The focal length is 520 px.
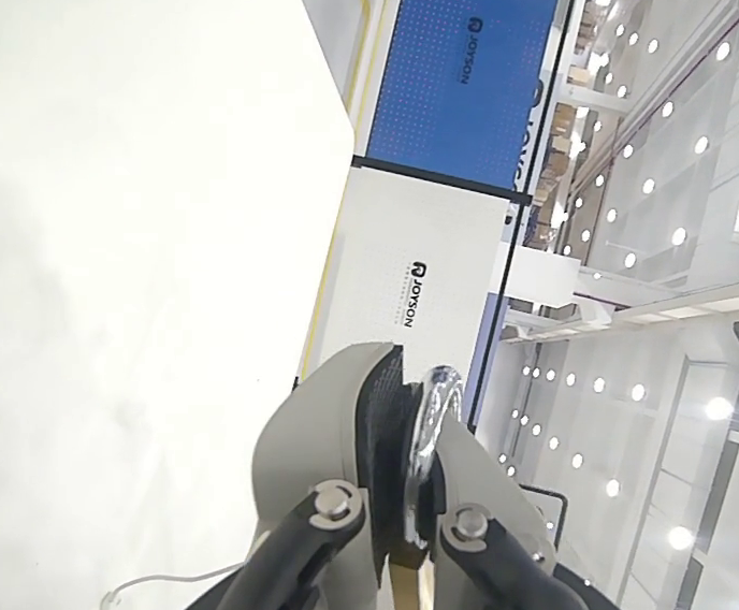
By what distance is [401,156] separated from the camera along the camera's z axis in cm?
347.0

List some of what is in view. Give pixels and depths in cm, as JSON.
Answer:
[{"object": "lock", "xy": [413, 587], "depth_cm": 10.7}, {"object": "silver shackle", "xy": [430, 418], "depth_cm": 10.8}]

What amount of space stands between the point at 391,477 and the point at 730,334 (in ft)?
17.60

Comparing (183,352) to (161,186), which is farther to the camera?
(183,352)

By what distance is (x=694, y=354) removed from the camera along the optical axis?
15.363ft

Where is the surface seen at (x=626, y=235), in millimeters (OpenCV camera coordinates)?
(2905, -798, 5780)

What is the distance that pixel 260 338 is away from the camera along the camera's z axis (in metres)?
0.52

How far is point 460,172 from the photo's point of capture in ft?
11.15

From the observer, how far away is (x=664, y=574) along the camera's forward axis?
14.283 ft

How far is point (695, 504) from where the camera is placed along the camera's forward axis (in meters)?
4.22

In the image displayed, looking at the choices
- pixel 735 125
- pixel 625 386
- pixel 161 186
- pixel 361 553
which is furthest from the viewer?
pixel 625 386

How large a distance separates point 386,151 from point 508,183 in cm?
80.4

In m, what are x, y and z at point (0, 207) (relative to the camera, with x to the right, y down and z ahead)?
(-0.132, -0.034, 0.197)

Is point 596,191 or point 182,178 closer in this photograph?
point 182,178

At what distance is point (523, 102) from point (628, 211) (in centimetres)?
312.9

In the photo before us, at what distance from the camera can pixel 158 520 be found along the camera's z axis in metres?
0.38

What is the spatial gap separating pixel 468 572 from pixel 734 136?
5617 mm

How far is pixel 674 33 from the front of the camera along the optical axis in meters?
4.95
